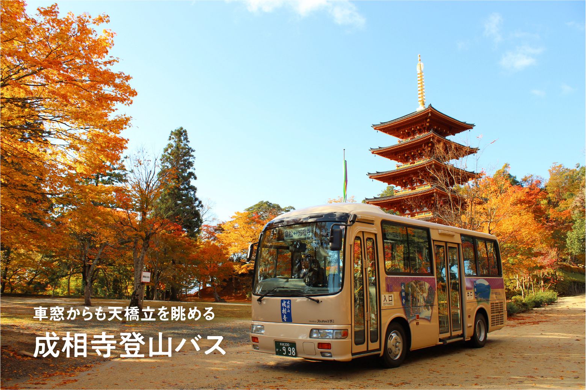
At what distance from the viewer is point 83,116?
9.08 m

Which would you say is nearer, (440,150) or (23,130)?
(23,130)

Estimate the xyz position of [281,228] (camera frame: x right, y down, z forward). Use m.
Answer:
(-0.23, 0.67, 7.84)

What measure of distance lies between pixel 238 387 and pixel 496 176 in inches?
955

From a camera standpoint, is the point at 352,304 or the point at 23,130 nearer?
the point at 352,304

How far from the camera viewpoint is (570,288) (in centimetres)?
3397

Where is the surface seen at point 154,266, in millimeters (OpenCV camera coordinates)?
(-10908, 5624, 31297)

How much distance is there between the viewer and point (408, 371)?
7.48 metres

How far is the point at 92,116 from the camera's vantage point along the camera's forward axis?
30.2 ft

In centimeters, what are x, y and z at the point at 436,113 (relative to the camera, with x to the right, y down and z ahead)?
(1068, -605, 2961)

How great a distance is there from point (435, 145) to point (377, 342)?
24292 mm

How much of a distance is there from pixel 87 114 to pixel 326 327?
7.11m

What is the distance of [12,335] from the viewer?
401 inches

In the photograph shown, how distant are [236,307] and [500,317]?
843 inches

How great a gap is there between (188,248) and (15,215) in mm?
19956

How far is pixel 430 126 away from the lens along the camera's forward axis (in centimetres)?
3092

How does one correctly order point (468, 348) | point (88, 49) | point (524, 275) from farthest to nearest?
point (524, 275) → point (468, 348) → point (88, 49)

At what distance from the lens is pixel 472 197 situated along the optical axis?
20047 millimetres

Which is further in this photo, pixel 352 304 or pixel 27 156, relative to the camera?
pixel 27 156

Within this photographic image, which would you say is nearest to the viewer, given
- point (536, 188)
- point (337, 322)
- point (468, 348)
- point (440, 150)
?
point (337, 322)

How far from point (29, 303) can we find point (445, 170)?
27.7 metres

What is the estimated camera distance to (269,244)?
25.8 ft

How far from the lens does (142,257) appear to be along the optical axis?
706 inches
